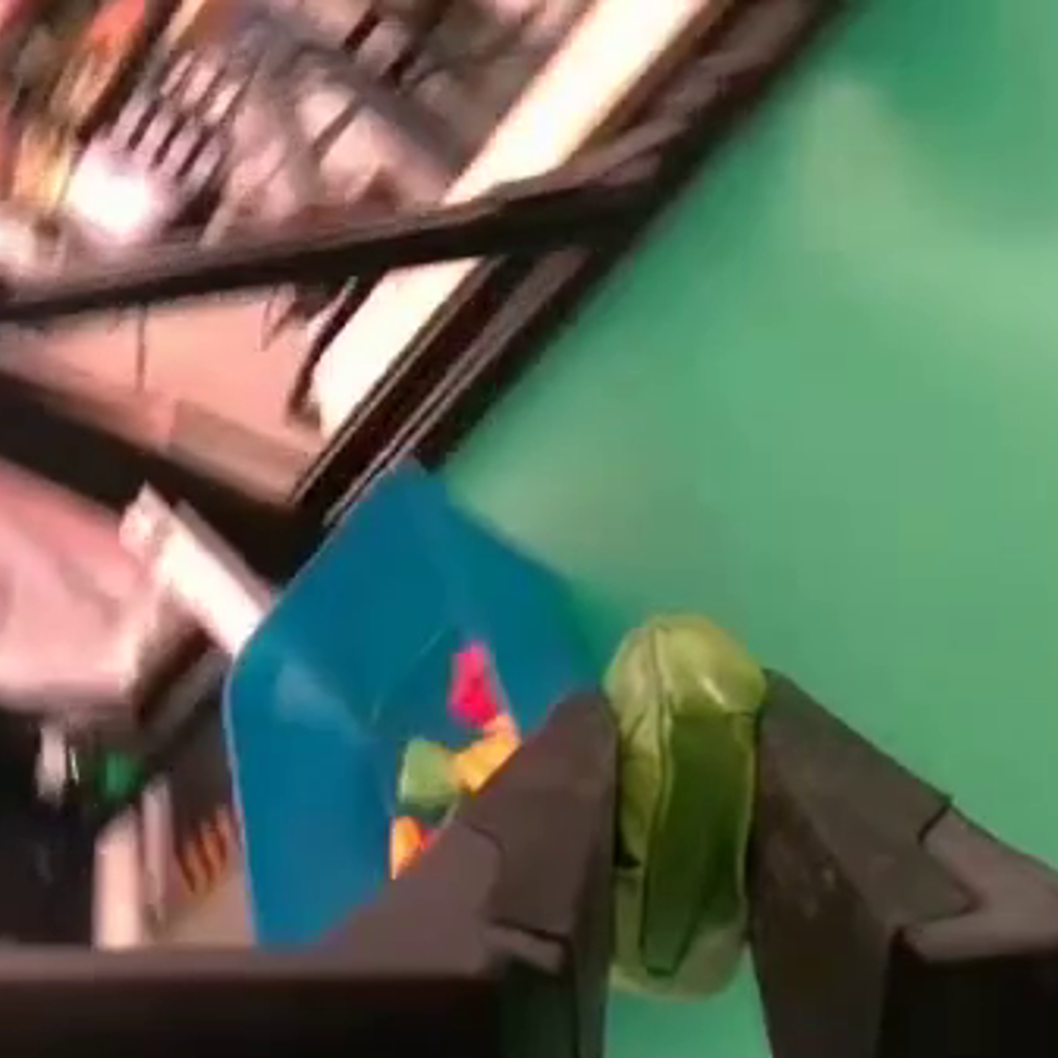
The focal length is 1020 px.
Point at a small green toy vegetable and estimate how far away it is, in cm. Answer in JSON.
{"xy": [660, 795], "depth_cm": 8.6}
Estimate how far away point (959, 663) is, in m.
0.273
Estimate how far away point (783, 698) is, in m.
0.099
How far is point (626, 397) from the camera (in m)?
0.428
